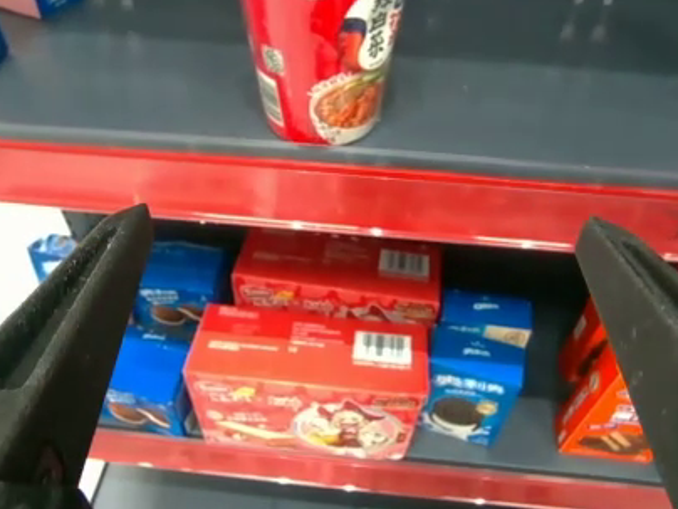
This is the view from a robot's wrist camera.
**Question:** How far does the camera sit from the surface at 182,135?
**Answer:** Around 32.9 centimetres.

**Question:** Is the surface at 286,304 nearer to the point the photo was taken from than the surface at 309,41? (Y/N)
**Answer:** N

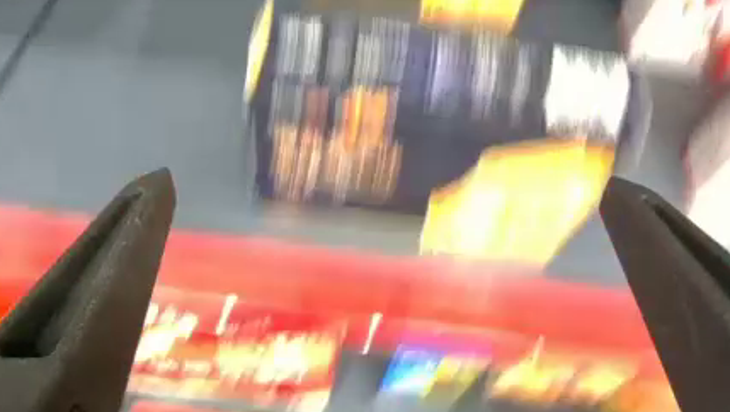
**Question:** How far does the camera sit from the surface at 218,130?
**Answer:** Around 31.3 centimetres.

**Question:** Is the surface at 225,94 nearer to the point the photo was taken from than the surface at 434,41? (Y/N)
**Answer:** N

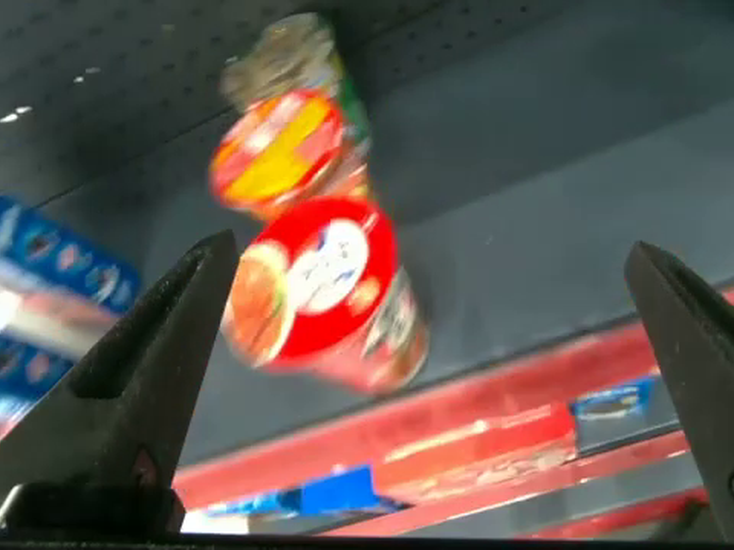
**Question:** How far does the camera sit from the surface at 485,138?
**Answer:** Around 40.4 centimetres.

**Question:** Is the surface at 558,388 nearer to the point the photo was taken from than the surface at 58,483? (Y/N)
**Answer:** N

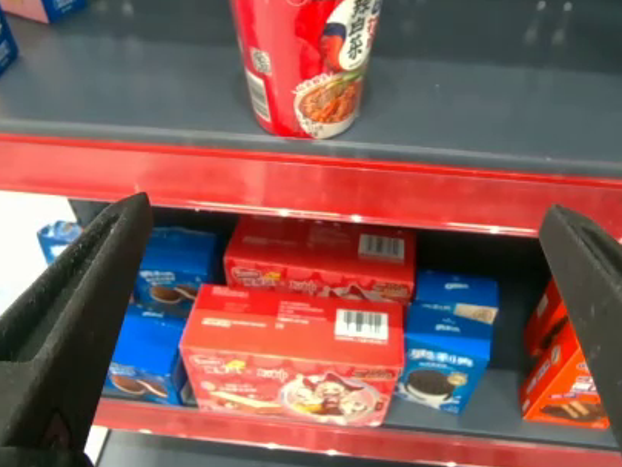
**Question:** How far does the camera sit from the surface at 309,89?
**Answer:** Around 30.1 centimetres.

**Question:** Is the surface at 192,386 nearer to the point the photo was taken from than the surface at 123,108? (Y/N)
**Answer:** N

